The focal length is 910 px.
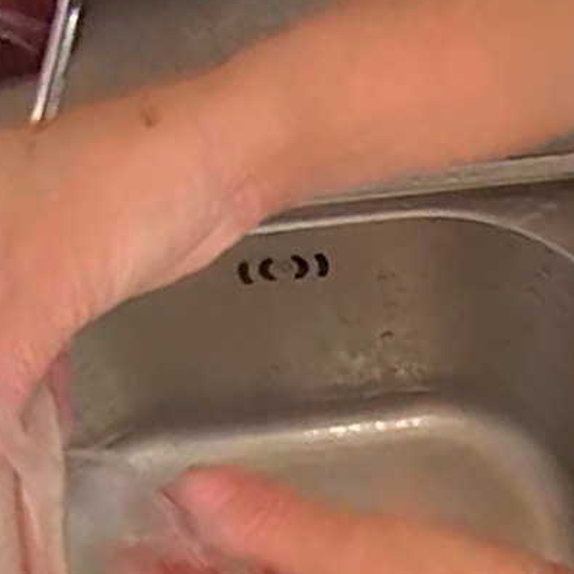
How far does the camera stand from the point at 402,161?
0.927 ft

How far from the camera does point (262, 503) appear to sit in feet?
0.85

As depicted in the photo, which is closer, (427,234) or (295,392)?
(427,234)

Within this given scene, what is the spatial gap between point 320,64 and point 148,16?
267mm

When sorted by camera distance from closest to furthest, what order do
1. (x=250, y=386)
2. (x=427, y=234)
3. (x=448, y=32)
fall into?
(x=448, y=32) < (x=427, y=234) < (x=250, y=386)

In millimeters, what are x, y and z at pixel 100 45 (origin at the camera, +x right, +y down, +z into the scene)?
(-98, -128, 490)

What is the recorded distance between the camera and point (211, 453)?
0.58 m

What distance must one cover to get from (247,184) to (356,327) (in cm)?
26.6

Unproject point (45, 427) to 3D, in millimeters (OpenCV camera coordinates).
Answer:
(-60, 35, 245)

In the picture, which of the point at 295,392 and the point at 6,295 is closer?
the point at 6,295

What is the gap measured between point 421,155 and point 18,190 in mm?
119

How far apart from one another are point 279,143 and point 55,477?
0.10m

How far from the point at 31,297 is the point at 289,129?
0.08 meters

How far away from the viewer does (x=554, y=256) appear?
1.365ft

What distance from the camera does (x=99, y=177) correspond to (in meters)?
0.23

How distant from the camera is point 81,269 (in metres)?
0.23

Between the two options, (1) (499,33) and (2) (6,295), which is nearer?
(2) (6,295)

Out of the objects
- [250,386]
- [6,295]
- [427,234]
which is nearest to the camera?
[6,295]

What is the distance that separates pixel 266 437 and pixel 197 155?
0.35m

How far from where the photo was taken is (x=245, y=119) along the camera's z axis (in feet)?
0.81

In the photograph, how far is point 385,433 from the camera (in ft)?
1.85

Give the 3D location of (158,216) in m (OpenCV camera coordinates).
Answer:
(-0.032, -0.018, 0.235)

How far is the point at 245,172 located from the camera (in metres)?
0.25
